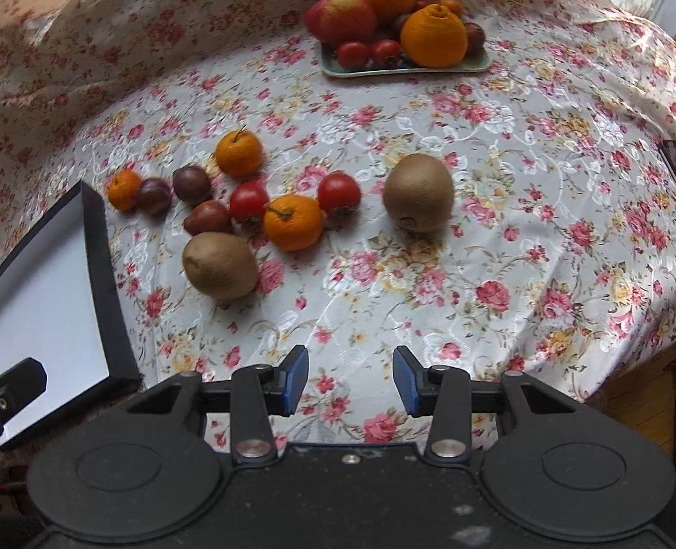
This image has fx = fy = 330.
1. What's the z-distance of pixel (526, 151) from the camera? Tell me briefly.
The depth of pixel (526, 151) is 254 millimeters.
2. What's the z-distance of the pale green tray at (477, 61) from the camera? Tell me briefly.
The depth of the pale green tray at (477, 61) is 286 millimeters.
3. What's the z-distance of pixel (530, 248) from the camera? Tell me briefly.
The depth of pixel (530, 248) is 231 millimeters.
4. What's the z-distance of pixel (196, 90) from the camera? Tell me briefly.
The depth of pixel (196, 90) is 331 millimeters.
